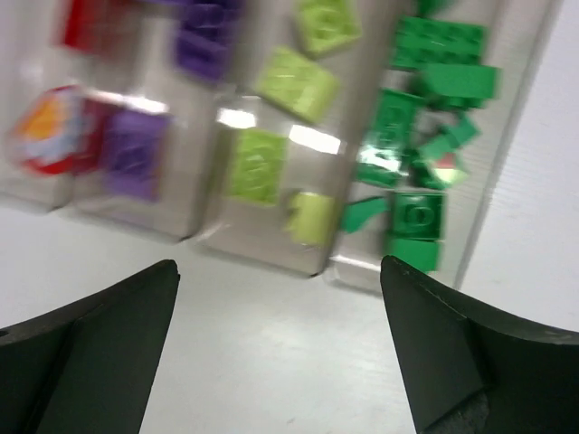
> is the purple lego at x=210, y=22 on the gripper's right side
no
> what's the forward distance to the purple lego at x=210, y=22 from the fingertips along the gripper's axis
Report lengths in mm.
140 mm
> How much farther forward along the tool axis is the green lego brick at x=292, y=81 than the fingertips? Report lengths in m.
0.133 m
